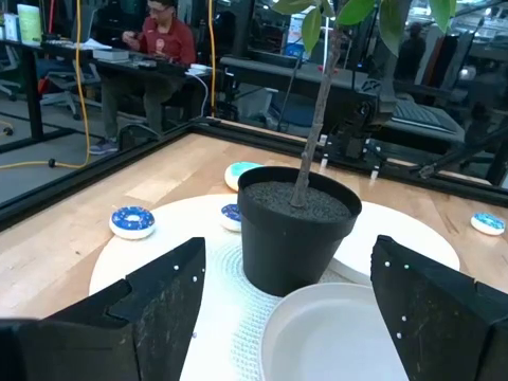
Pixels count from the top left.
Is the blue-iced donut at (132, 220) wider than what fits between fingers that open to 0.8 inches? Yes or no?
Yes.
The white plate at (325, 342) is the goal: which vertical direction on screen gets the matte black round pot at (290, 243) there?
Down.
Going by the photo, to move the blue-iced donut to where the matte black round pot at (290, 243) is, would you go right or left?
Right.
The direction from the blue-iced donut to the white plate at (325, 342) in the image: down or up?
Down.
Seen from the wrist camera, is moving the blue-iced donut toward the white plate at (325, 342) a move to the right or to the left?
Right.
